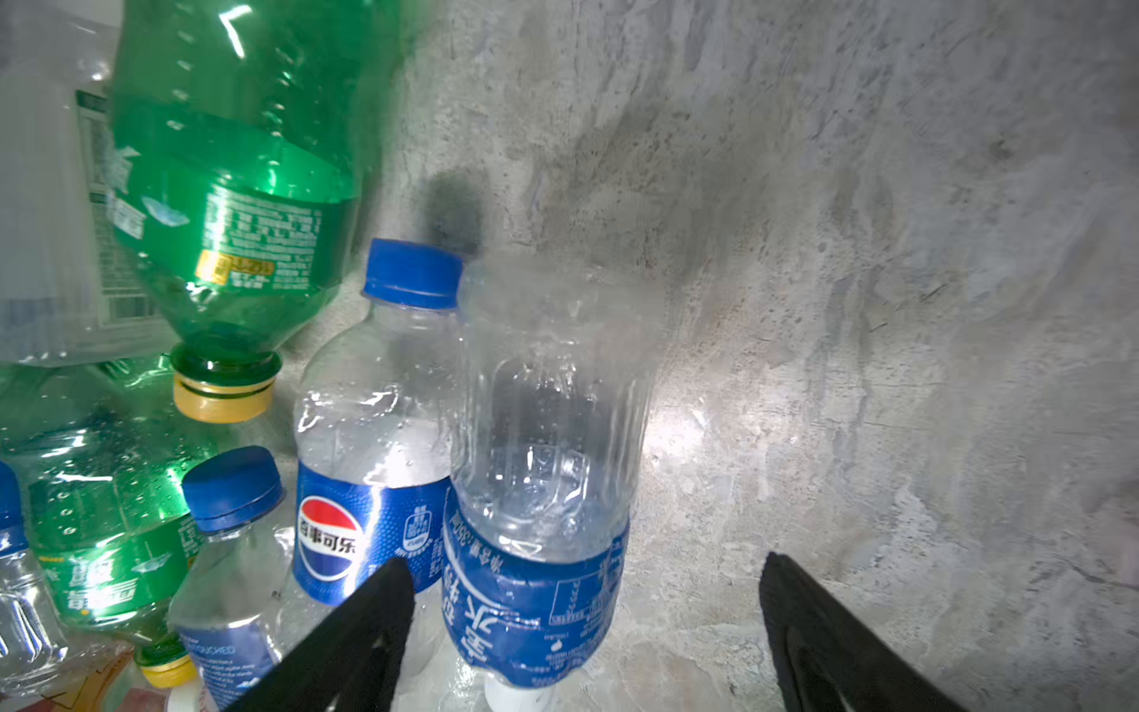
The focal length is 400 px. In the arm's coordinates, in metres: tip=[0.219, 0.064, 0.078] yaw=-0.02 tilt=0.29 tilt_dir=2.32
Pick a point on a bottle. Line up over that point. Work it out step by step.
Bottle: pixel (541, 470)
Where the gripper would land: (593, 525)
Error right in the picture ≈ -0.015 m
Error up in the picture ≈ 0.015 m
Picture right, in the arm's axes = (cos(yaw), sin(yaw)) = (cos(-0.02), sin(-0.02)) = (1.000, -0.020)
Picture up, in the arm's axes = (-sin(yaw), cos(yaw)) = (0.020, 1.000)
Move = error right * picture right + error up * picture up = -0.015 * (1.000, -0.020) + 0.015 * (0.020, 1.000) = (-0.015, 0.015) m
Target = tip + move = (0.219, 0.064) + (-0.015, 0.015) = (0.204, 0.079) m
Distance to move = sqrt((-0.015)^2 + 0.015^2) = 0.021 m
Lined up to begin with (within 0.02 m)? 0.021 >= 0.02, so no
